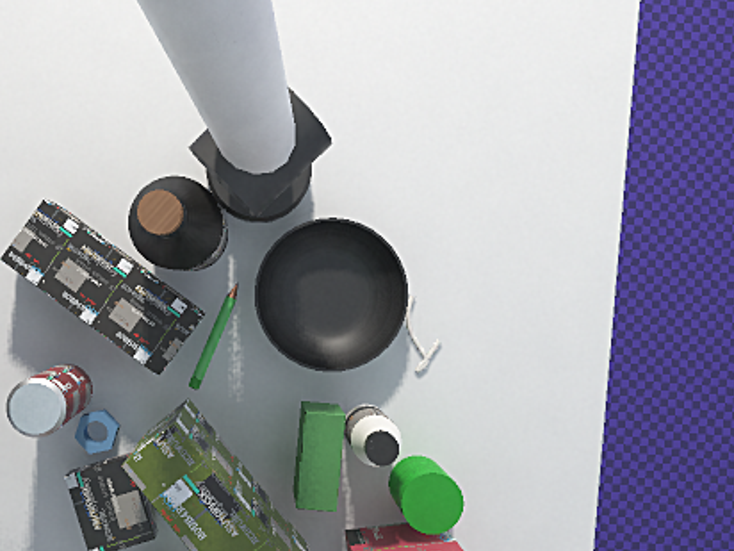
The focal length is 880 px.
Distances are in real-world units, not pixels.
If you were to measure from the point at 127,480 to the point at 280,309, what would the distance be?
230mm

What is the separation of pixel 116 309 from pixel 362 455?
267 millimetres

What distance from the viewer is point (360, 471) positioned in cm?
90.3

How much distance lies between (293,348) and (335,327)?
53 millimetres

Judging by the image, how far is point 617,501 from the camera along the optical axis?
5.828 ft

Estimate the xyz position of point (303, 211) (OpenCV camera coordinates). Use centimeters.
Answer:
(-6.6, -6.5, 89.6)

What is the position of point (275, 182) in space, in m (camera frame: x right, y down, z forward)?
(-0.073, -0.073, 0.692)

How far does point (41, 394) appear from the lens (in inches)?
28.83

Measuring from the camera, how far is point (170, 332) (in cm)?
81.3

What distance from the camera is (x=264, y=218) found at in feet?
2.814

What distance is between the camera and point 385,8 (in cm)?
90.8

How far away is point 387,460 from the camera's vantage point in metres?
0.784

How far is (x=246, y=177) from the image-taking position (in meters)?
0.675

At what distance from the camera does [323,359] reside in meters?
0.875

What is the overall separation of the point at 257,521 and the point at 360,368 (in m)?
0.217

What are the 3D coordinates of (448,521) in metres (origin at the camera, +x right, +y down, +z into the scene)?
(0.074, 0.231, 0.833)
